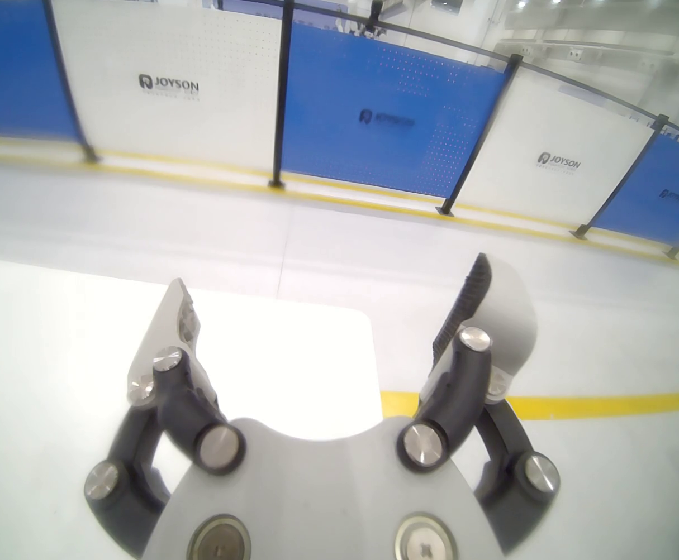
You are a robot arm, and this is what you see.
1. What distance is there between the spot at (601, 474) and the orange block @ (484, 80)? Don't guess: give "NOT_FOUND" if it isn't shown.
NOT_FOUND
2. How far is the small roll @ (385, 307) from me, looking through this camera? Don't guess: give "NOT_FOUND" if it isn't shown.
NOT_FOUND
